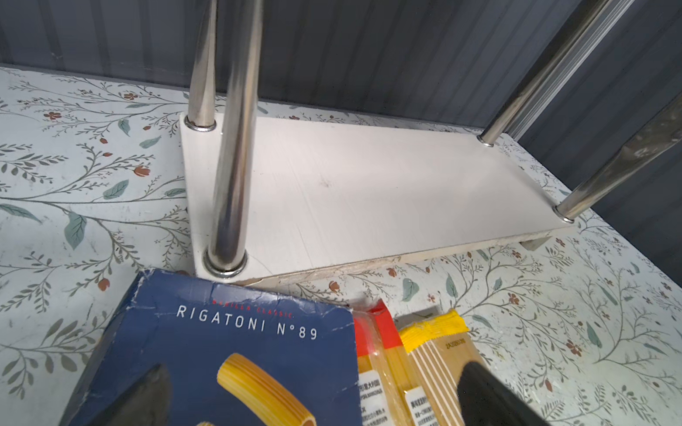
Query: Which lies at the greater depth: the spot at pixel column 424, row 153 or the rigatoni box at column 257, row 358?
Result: The spot at pixel column 424, row 153.
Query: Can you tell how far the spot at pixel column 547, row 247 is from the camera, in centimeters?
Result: Around 50.0 centimeters.
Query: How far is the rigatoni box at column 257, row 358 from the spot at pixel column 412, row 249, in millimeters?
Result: Around 167 millimeters.
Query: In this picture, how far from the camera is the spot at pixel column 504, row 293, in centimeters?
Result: Around 39.0 centimeters.
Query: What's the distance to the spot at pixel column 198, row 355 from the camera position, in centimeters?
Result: Around 15.8 centimeters.
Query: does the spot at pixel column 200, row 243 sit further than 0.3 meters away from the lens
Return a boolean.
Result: False
